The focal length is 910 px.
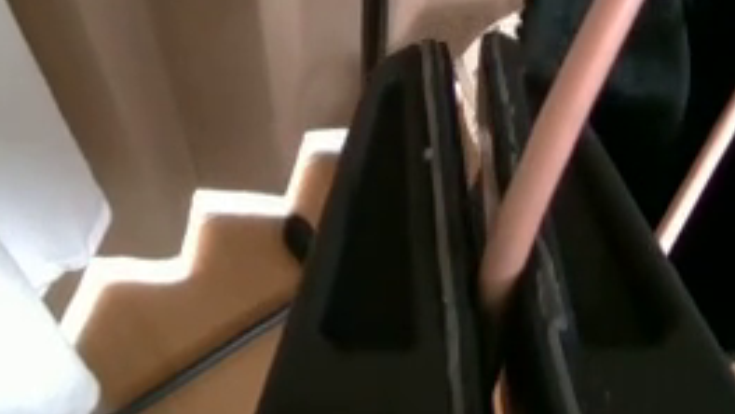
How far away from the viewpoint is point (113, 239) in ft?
4.040

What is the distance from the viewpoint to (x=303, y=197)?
1436 millimetres

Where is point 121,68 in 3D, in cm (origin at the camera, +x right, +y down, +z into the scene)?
(-26.6, -15.3, 99.1)

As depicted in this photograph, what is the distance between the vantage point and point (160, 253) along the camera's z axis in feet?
4.394

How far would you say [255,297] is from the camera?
134.9cm

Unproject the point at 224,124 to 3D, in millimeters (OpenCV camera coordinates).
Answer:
(-191, -115, 1245)

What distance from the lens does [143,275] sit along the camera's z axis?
1.347 meters

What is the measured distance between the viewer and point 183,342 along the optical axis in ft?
4.304

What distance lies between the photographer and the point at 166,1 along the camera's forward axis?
1.030 m

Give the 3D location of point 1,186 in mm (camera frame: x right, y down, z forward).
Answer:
(-311, -20, 789)

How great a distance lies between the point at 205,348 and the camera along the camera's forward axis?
130.4 cm

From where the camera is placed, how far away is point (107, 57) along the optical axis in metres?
0.948
